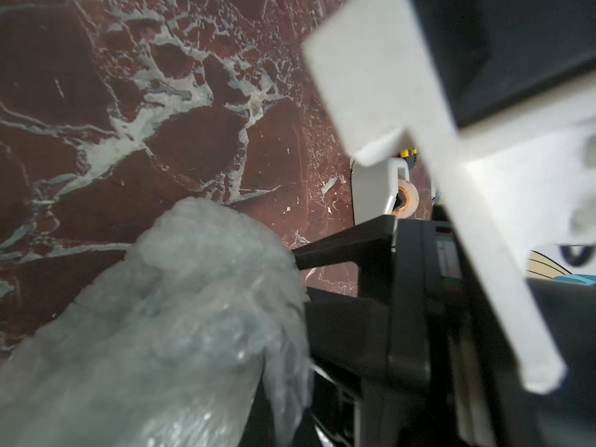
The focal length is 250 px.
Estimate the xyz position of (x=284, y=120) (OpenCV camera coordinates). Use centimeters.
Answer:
(-1.4, -8.9, 23.1)

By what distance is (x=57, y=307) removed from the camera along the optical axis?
116mm

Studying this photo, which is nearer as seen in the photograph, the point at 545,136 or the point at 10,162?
the point at 545,136

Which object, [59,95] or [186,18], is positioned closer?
[59,95]

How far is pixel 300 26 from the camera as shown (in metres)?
0.246

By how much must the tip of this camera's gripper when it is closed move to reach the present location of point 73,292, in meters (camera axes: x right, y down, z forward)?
(-0.109, -0.017, 0.026)

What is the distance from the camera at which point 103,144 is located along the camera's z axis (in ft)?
0.425

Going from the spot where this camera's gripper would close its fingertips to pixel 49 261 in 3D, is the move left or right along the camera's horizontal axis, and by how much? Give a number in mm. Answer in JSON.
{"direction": "left", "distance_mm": 115}

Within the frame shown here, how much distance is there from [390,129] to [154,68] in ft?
0.533

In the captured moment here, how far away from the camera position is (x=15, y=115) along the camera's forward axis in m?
0.104

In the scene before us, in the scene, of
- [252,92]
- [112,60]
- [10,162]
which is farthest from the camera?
[252,92]

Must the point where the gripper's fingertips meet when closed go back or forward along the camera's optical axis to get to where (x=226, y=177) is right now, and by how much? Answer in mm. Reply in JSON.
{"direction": "forward", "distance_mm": 92}

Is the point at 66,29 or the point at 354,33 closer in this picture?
the point at 354,33

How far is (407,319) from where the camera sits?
2.94 inches

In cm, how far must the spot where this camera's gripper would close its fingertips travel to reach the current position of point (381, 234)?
6.5

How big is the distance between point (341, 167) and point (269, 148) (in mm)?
114

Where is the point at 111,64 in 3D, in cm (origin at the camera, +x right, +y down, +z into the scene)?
(-10.5, -8.4, 13.2)

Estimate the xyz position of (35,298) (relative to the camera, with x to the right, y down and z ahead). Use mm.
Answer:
(-127, 34, 110)

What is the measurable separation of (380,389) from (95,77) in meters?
0.183

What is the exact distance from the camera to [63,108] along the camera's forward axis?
0.117 meters

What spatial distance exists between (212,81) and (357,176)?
0.195 m

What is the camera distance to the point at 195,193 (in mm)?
168

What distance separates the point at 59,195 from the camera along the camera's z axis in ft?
0.381

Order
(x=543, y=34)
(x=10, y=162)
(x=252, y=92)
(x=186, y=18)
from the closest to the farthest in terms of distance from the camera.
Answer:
(x=543, y=34)
(x=10, y=162)
(x=186, y=18)
(x=252, y=92)

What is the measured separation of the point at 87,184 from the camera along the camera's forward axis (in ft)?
0.408

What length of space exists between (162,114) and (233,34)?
8.9 cm

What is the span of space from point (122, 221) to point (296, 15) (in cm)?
23.5
